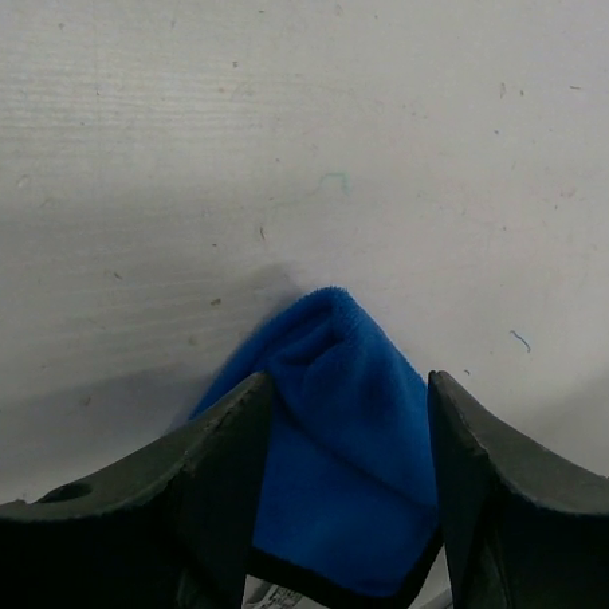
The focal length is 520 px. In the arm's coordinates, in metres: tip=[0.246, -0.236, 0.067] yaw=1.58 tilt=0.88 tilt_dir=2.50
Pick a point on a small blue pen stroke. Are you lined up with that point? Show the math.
Small blue pen stroke: pixel (342, 179)
Spot straight below the gripper: (269, 337)
Error right in the picture ≈ 0.037 m
Error up in the picture ≈ 0.057 m
Picture right, in the arm's axes = (cos(yaw), sin(yaw)) = (cos(1.58), sin(1.58)) = (-0.009, 1.000)
Picture up, in the arm's axes = (-sin(yaw), cos(yaw)) = (-1.000, -0.009)
Move = error right · picture right + error up · picture up = 0.037 · (-0.009, 1.000) + 0.057 · (-1.000, -0.009) = (-0.057, 0.036) m
Target = tip + move = (0.246, -0.236) + (-0.057, 0.036) = (0.189, -0.200) m
Length of the move = √((-0.057)² + 0.036²) = 0.067 m
Lined up (within 0.02 m)? 0.067 ≥ 0.02, so no
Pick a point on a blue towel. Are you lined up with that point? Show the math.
Blue towel: pixel (349, 491)
Spot straight below the gripper: (269, 337)
Error right in the picture ≈ 0.023 m
Error up in the picture ≈ -0.061 m
Picture right, in the arm's axes = (cos(yaw), sin(yaw)) = (cos(1.58), sin(1.58)) = (-0.009, 1.000)
Picture up, in the arm's axes = (-sin(yaw), cos(yaw)) = (-1.000, -0.009)
Move = error right · picture right + error up · picture up = 0.023 · (-0.009, 1.000) + (-0.061) · (-1.000, -0.009) = (0.061, 0.024) m
Target = tip + move = (0.246, -0.236) + (0.061, 0.024) = (0.307, -0.212) m
Length of the move = √(0.061² + 0.024²) = 0.066 m
Lined up (within 0.02 m)? 0.066 ≥ 0.02, so no
